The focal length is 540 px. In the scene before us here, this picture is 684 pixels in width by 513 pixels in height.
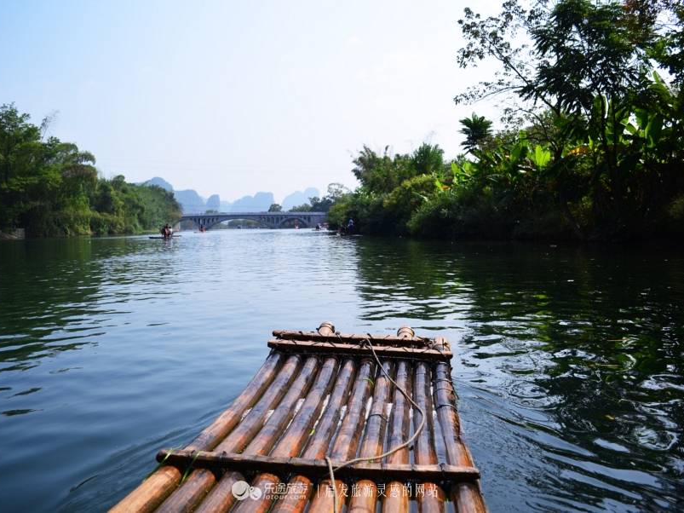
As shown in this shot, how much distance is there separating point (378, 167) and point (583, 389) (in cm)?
5867

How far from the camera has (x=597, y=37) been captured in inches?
805

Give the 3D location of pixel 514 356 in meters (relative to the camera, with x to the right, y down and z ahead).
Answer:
(2.21, 1.29, 7.02)

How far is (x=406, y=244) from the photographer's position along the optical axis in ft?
108

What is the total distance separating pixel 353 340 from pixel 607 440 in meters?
2.56

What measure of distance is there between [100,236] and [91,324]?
7189cm

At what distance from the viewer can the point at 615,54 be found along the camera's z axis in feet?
64.4

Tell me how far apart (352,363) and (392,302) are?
617cm

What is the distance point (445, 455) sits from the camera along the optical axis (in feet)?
12.1

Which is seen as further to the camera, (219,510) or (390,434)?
(390,434)

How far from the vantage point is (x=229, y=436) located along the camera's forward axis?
354 cm

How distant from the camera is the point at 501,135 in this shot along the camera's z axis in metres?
29.2

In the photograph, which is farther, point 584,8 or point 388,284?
point 584,8

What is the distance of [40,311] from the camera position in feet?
35.8

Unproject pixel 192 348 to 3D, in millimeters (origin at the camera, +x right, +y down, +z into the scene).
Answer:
(-2143, 1321, 7753)

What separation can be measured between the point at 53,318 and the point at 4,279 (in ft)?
26.9

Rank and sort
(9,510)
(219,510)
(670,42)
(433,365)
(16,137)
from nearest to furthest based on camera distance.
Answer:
1. (219,510)
2. (9,510)
3. (433,365)
4. (670,42)
5. (16,137)

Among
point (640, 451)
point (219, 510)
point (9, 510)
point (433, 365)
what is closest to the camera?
point (219, 510)

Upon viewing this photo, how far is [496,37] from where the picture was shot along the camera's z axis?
23.9 m

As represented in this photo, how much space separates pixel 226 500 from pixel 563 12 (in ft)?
75.5

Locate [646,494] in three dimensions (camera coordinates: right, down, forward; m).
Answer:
(1.96, 1.54, 3.54)

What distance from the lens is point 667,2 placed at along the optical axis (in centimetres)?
1781

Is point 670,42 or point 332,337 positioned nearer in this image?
point 332,337
